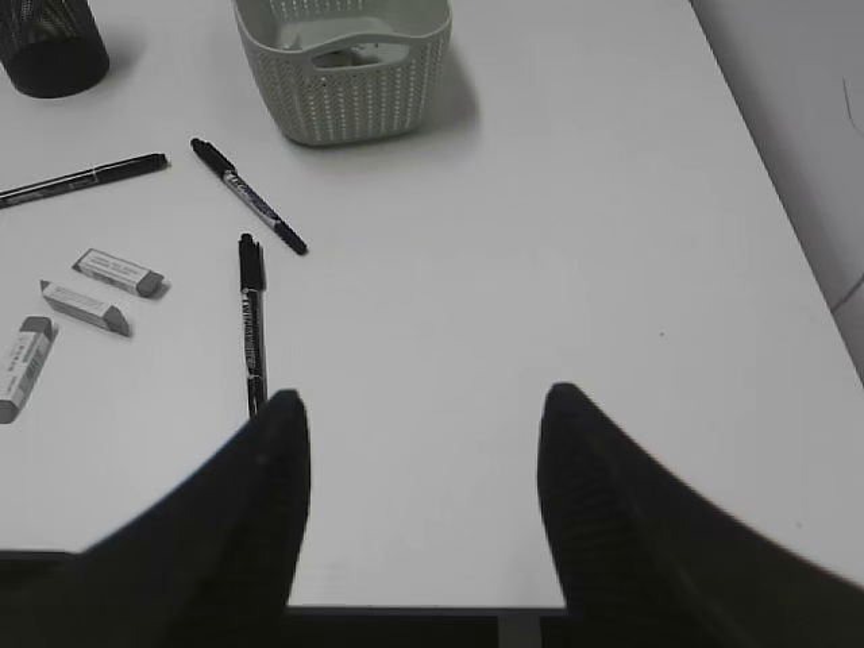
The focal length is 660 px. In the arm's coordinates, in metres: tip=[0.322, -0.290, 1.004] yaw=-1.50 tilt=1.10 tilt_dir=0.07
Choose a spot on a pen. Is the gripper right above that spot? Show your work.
Pen: at (253, 317)
Going straight down, the gripper lands: below the image
Gap right in the image: about -0.103 m
Gap up in the image: about 0.192 m
Image right, in the arm's axes = (cos(yaw), sin(yaw)) = (cos(-1.50), sin(-1.50)) = (0.071, -0.997)
Image up, in the arm's axes = (-sin(yaw), cos(yaw)) = (0.997, 0.071)
Move = gap right * image right + gap up * image up = -0.103 * (0.071, -0.997) + 0.192 * (0.997, 0.071) = (0.184, 0.116) m
Target = tip + move = (0.322, -0.290) + (0.184, 0.116) = (0.506, -0.174) m
Distance to move = sqrt(0.184^2 + 0.116^2) = 0.218 m
Lined up (within 0.02 m)? 0.218 >= 0.02, so no
